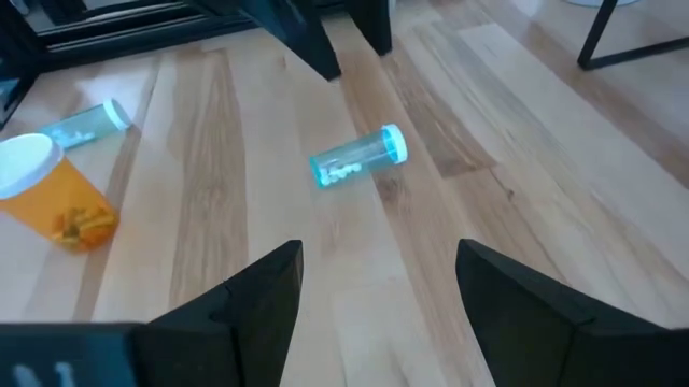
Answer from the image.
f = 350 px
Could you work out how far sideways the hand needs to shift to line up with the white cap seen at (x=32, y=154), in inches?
7.2 inches to the left.
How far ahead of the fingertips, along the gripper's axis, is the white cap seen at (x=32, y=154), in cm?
8.8 centimetres.
